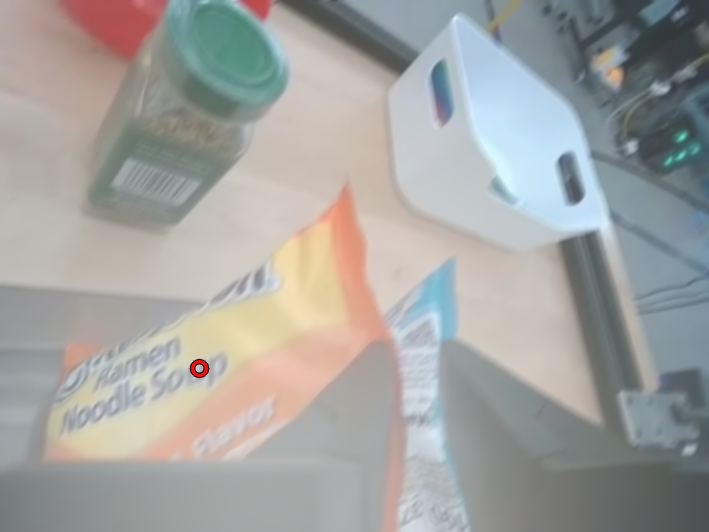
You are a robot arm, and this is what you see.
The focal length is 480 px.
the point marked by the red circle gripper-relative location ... left 0.055 m, down 0.013 m, forward 0.014 m
